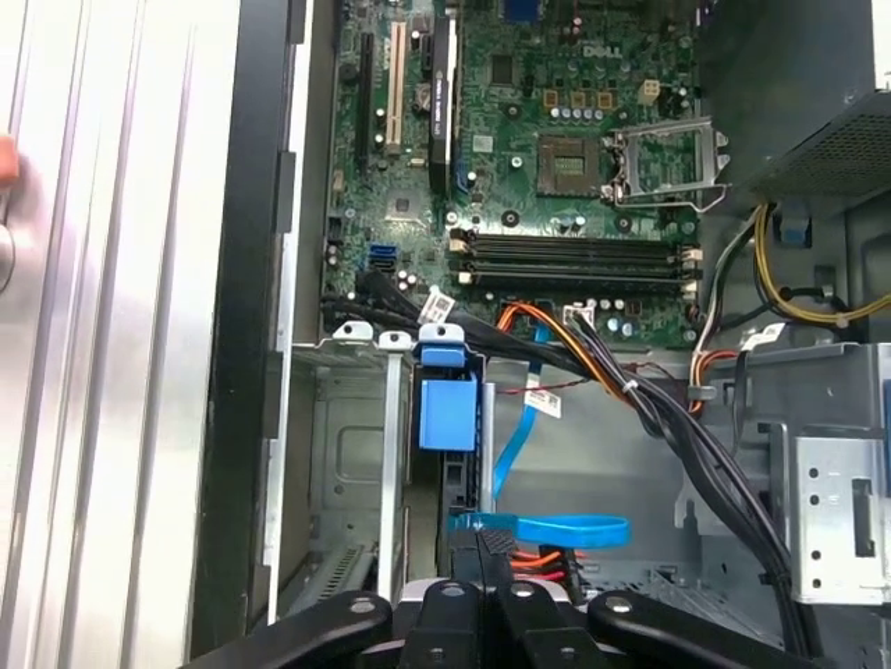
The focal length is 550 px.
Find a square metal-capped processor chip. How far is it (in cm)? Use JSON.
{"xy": [567, 159], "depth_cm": 37.3}
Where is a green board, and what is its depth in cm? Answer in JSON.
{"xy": [592, 73], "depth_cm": 38.0}
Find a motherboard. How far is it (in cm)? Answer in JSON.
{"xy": [487, 110], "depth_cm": 37.9}
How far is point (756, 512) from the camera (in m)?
0.247
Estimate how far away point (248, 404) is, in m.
0.199
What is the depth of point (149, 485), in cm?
37.2
